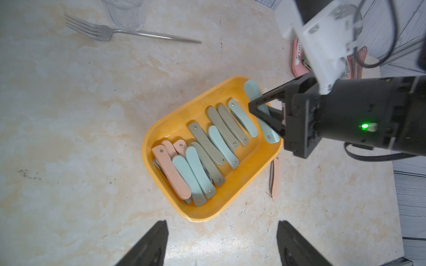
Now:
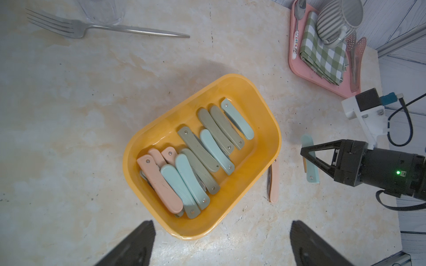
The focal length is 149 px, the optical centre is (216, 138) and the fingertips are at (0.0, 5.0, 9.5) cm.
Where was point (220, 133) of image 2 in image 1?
[226, 130]
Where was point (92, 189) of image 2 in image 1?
[111, 173]
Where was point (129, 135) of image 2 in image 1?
[145, 127]
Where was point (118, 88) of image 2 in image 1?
[137, 86]
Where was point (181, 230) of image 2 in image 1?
[189, 214]
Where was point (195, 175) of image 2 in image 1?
[203, 166]
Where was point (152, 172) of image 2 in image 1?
[165, 161]
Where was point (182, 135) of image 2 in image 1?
[192, 129]
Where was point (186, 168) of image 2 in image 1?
[195, 159]
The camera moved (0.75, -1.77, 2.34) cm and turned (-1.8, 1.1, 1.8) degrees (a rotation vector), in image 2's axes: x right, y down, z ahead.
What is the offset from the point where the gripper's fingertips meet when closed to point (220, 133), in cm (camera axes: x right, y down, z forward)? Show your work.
Same point in image 1: (226, 130)
Lens distortion: small
Corrected for the turn = (226, 130) rotated by (1.8, -1.1, -1.8) degrees = (223, 125)
Parallax in y = 125 - 133 = -8 px, too small to triangulate
Depth ~ 29.0 cm
Right of the camera ~ 0.8 cm
Down from the camera ~ -0.8 cm
From the fingertips = (right, down, depth) - fingertips = (0.8, -0.8, 29.0) - (0.0, 5.0, 9.5) = (0.8, -5.8, 19.5) cm
Between the fingers? no
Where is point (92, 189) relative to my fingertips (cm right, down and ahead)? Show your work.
Same point in image 1: (111, 173)
Lens distortion: small
Corrected for the turn = (111, 173) rotated by (1.8, -1.1, -1.8) degrees = (109, 172)
Parallax in x = 109 - 92 = 17 px
Pixels from centre = 109 - 216 = -107 px
Depth = (focal length * move right - pixels from centre * move ahead) / parallax = (149 * 0.75 - (-107) * 2.34) / 17 = (111.75 - (-250.38)) / 17 = 362.13 / 17 = 21.3 cm
Right of the camera ~ -17.8 cm
Down from the camera ~ 6.8 cm
From the fingertips = (right, down, depth) - fingertips = (-17.8, 6.8, 21.3) - (0.0, 5.0, 9.5) = (-17.8, 1.8, 11.8) cm
Between the fingers? no
